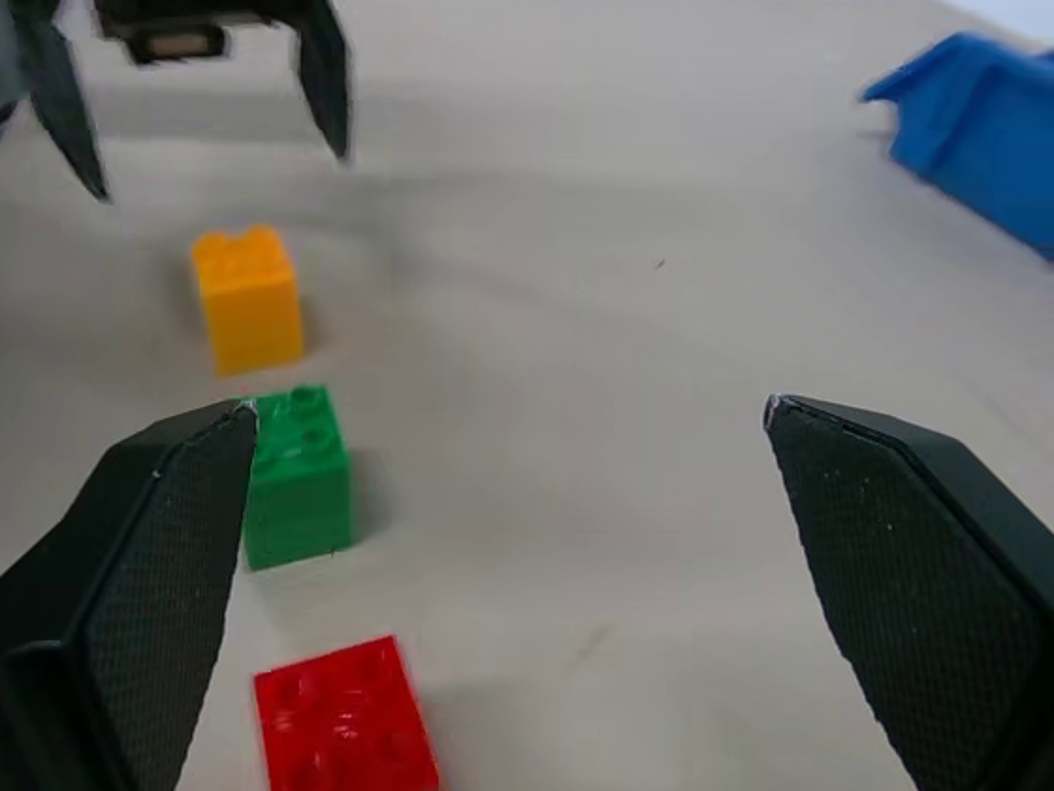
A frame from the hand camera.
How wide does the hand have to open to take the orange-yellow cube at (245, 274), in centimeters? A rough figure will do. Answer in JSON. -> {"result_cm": 3}
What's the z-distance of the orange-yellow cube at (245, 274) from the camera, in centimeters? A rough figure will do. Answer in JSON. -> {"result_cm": 24}
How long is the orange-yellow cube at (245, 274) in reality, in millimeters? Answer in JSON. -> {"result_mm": 44}
